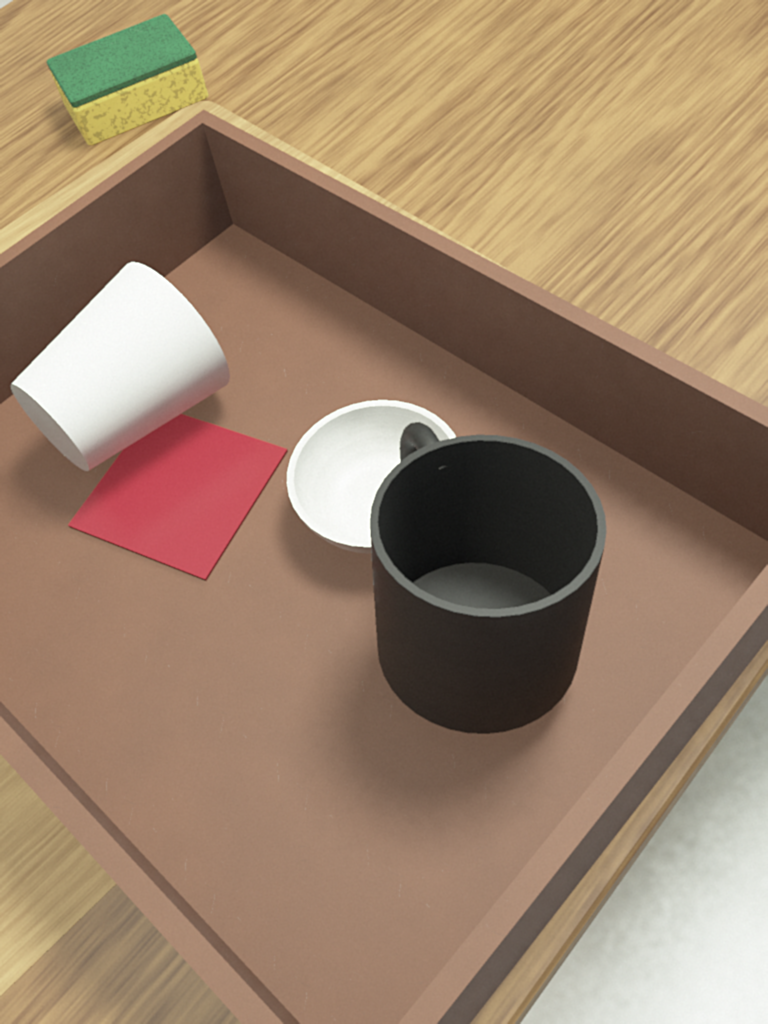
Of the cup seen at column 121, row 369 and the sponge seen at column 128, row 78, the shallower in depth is the cup.
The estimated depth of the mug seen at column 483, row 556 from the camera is 44.2 centimetres.
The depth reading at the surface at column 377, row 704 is 43.4 centimetres.
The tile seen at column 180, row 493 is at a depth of 50.6 centimetres.
